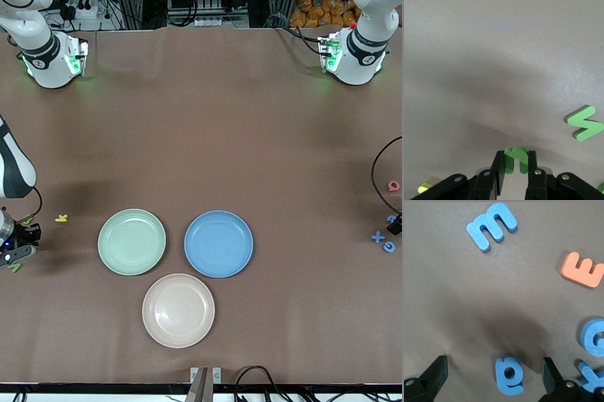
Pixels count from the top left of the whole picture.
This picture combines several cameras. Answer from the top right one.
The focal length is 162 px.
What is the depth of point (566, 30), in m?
0.162
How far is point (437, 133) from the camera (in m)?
0.175
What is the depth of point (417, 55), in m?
0.165
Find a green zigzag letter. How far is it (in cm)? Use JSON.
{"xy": [585, 123], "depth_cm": 16.8}
